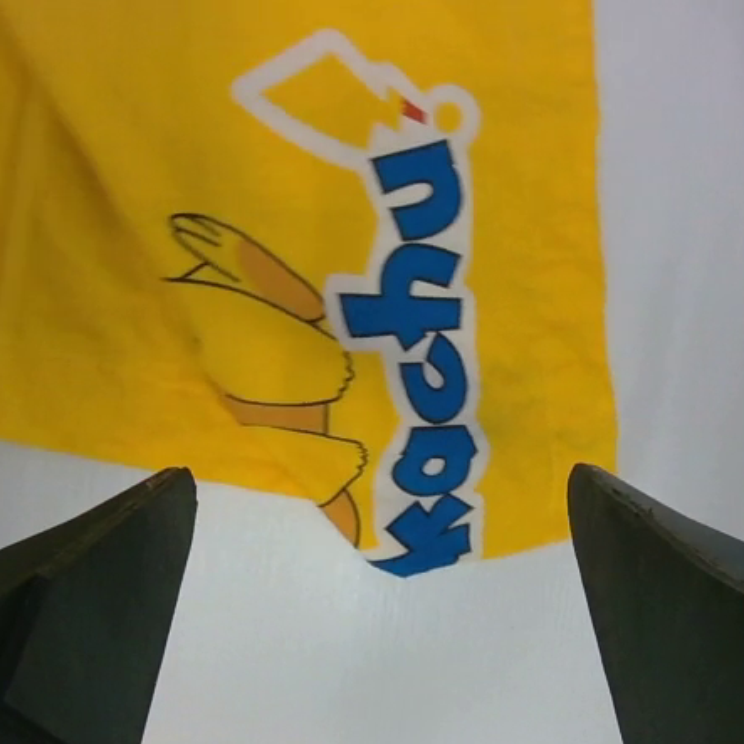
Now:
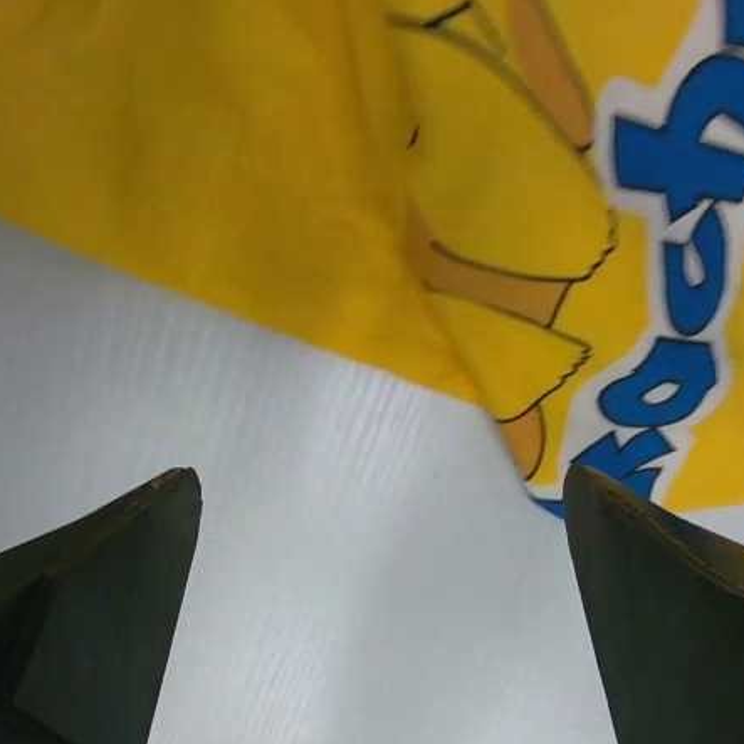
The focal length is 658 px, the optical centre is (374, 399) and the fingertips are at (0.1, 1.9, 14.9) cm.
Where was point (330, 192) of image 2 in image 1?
[166, 374]
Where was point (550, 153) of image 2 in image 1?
[291, 327]
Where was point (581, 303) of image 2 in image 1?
[344, 414]
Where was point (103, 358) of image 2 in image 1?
[30, 504]
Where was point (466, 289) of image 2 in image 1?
[260, 420]
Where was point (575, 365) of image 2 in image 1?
[362, 457]
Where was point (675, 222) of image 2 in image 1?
[409, 350]
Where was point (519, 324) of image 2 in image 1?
[307, 436]
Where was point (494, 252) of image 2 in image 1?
[267, 393]
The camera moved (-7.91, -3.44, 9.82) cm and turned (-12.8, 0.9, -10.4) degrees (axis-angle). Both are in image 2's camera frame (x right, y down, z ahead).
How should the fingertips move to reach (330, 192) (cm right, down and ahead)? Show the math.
Match in image 1: (166, 374)
Lens distortion: small
With the camera's turn undone = (166, 374) rotated by (12.8, -0.9, 10.4) degrees = (168, 183)
Shift in x = 168 - 330 = -162 px
Pixels from centre = 168 - 374 = -206 px
Depth = (focal length * move right - pixels from centre * move ahead) / shift = (658 * (-7.91) - (-206) * 9.82) / (-162) = (-5204.78 - (-2022.92)) / (-162) = -3181.86 / (-162) = 19.6 cm
Right of the camera = (x - centre x) * depth / focal length = (330 - 374) * 19.6 / 658 = -1.3 cm
Down from the camera = (y - centre y) * depth / focal length = (192 - 399) * 19.6 / 658 = -6.2 cm
Offset = (right, down, depth) - fingertips = (-1.3, -6.2, 19.6) - (0.1, 1.9, 14.9) = (-1.4, -8.1, 4.7) cm
Is that point where the fingertips would close? no
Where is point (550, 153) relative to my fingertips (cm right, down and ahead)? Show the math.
Match in image 1: (291, 327)
Lens distortion: small
With the camera's turn undone = (291, 327) rotated by (12.8, -0.9, 10.4) degrees = (305, 156)
Shift in x = 305 - 550 = -245 px
Pixels from centre = 305 - 374 = -69 px
Depth = (focal length * move right - pixels from centre * move ahead) / shift = (658 * (-7.91) - (-69) * 9.82) / (-245) = (-5204.78 - (-677.58)) / (-245) = -4527.2 / (-245) = 18.5 cm
Right of the camera = (x - centre x) * depth / focal length = (550 - 374) * 18.5 / 658 = 4.9 cm
Down from the camera = (y - centre y) * depth / focal length = (153 - 399) * 18.5 / 658 = -6.9 cm
Offset = (right, down, depth) - fingertips = (4.9, -6.9, 18.5) - (0.1, 1.9, 14.9) = (4.8, -8.8, 3.6) cm
Is that point where the fingertips would close? no
